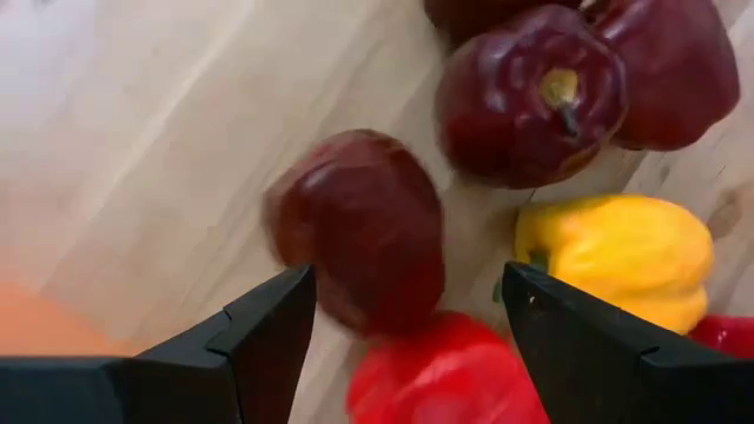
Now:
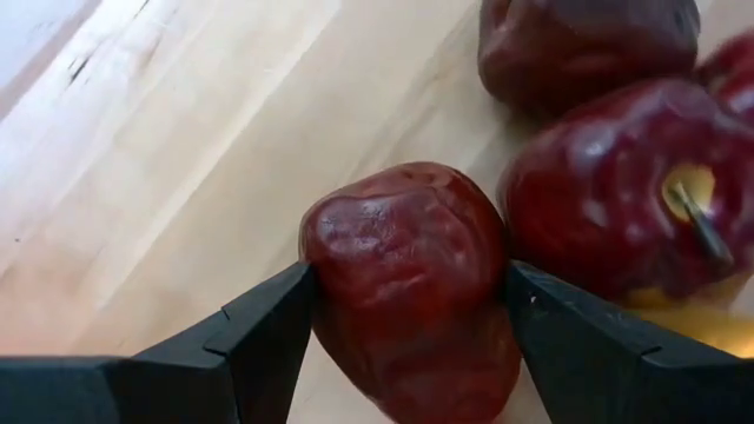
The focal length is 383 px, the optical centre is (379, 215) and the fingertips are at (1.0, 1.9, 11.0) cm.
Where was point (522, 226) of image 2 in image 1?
[448, 119]
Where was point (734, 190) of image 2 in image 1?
[592, 88]
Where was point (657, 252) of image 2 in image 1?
[538, 133]
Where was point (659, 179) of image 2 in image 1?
[539, 77]
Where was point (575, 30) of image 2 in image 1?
out of view
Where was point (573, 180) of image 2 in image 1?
[481, 77]
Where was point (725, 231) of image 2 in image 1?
[582, 116]
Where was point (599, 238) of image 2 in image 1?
[497, 121]
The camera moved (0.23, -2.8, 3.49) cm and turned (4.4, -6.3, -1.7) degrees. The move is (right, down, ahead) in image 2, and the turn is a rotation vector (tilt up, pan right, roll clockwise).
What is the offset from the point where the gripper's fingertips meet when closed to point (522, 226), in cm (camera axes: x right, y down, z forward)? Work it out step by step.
Match in image 1: (448, 119)
Lens distortion: small
Without the rotation = (448, 119) rotated by (-4.4, 6.3, 1.7) degrees = (494, 150)
Disparity in y = 150 - 226 = -76 px
Pixels from centre = 150 - 215 = -65 px
Depth = (focal length × move down - pixels from centre × move ahead) / disparity = (383 × (-2.8) - (-65) × 3.49) / (-76) = (-1072.4 - (-226.85)) / (-76) = -845.55 / (-76) = 11.1 cm
Right of the camera = (x - centre x) × depth / focal length = (522 - 379) × 11.1 / 383 = 4.1 cm
Down from the camera = (y - centre y) × depth / focal length = (226 - 215) × 11.1 / 383 = 0.3 cm
Offset = (right, down, depth) - fingertips = (4.1, 0.3, 11.1) - (1.0, 1.9, 11.0) = (3.1, -1.6, 0.1) cm
Between the fingers? maybe
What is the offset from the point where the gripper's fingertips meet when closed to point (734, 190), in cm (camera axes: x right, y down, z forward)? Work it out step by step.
Match in image 1: (592, 88)
Lens distortion: small
Without the rotation = (592, 88) rotated by (-4.4, 6.3, 1.7) degrees = (649, 119)
Disparity in x = 649 - 734 = -85 px
Pixels from centre = 649 - 379 = 270 px
Depth = (focal length × move right - pixels from centre × move ahead) / disparity = (383 × 0.23 - 270 × 3.49) / (-85) = (88.09 - 942.3) / (-85) = -854.21 / (-85) = 10.0 cm
Right of the camera = (x - centre x) × depth / focal length = (734 - 379) × 10.0 / 383 = 9.3 cm
Down from the camera = (y - centre y) × depth / focal length = (190 - 215) × 10.0 / 383 = -0.7 cm
Offset = (right, down, depth) - fingertips = (9.3, -0.7, 10.0) - (1.0, 1.9, 11.0) = (8.3, -2.6, -1.0) cm
Between the fingers? no
